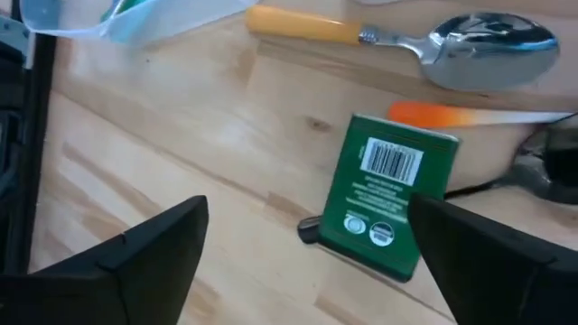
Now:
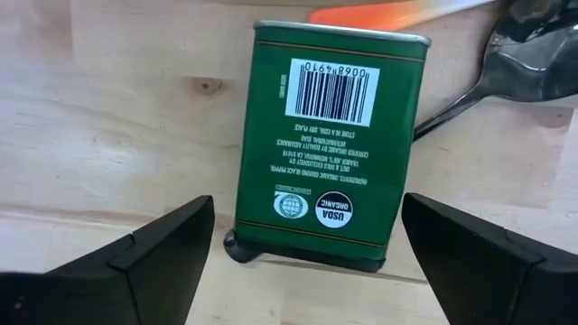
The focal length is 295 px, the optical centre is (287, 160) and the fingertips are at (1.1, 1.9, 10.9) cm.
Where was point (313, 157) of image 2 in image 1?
[374, 198]
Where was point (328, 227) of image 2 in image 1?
[375, 244]
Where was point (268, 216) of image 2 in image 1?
[339, 227]
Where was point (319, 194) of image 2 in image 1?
[373, 222]
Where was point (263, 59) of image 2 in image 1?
[352, 134]
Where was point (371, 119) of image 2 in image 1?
[414, 182]
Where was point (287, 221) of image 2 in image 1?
[350, 234]
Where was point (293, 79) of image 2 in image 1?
[368, 149]
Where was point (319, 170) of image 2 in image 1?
[376, 206]
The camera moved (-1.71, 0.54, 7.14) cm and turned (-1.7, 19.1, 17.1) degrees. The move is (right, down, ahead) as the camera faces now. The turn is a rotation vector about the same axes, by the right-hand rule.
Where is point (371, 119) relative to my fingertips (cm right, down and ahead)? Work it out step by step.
Match in image 1: (414, 182)
Lens distortion: small
With the camera's turn undone = (414, 182) rotated by (1.7, -19.1, -17.1) degrees = (309, 151)
Parallax in x = 309 - 371 = -62 px
Pixels from centre = 309 - 287 = 22 px
Depth = (focal length * move right - pixels from centre * move ahead) / parallax = (295 * (-1.71) - 22 * 7.14) / (-62) = (-504.45 - 157.08) / (-62) = -661.53 / (-62) = 10.7 cm
Right of the camera = (x - centre x) * depth / focal length = (371 - 287) * 10.7 / 295 = 3.0 cm
Down from the camera = (y - centre y) * depth / focal length = (119 - 160) * 10.7 / 295 = -1.5 cm
Offset = (right, down, depth) - fingertips = (3.0, -1.5, 10.7) - (1.1, 1.9, 10.9) = (1.9, -3.4, -0.2) cm
Between the fingers? no
